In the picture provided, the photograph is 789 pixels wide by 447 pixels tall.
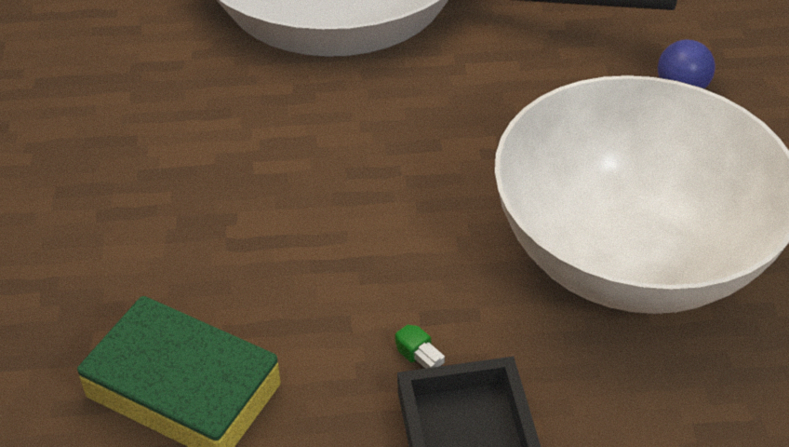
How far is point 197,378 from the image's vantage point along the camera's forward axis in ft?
2.220

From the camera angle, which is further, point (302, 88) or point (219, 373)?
point (302, 88)

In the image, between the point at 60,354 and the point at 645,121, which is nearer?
the point at 60,354

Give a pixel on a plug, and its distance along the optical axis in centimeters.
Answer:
(418,346), 71.2 centimeters

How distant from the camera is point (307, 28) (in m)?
0.884

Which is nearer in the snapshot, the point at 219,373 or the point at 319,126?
the point at 219,373

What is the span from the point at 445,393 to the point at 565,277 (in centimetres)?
10.1

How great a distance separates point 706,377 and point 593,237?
12.7 cm

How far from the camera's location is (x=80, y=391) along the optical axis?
70.6 cm

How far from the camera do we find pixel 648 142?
811mm

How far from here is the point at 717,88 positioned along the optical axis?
90.1cm

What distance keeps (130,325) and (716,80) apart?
49.5 centimetres

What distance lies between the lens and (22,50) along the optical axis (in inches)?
36.93

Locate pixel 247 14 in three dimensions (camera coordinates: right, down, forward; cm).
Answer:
(-11.4, -16.2, 89.6)

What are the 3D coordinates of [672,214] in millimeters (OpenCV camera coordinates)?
(193, -6, 800)

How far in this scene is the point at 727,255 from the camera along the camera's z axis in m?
0.760

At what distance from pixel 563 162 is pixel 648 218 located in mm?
71

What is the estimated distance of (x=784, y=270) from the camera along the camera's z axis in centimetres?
77.1

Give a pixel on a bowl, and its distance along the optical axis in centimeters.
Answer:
(645, 192), 81.2 centimeters
